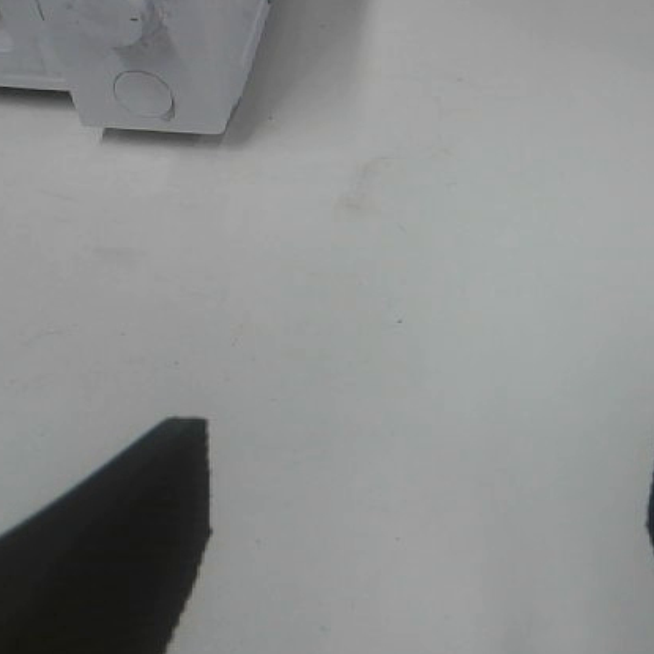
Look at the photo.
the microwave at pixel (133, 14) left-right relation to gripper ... left
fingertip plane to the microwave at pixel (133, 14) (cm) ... 35.5
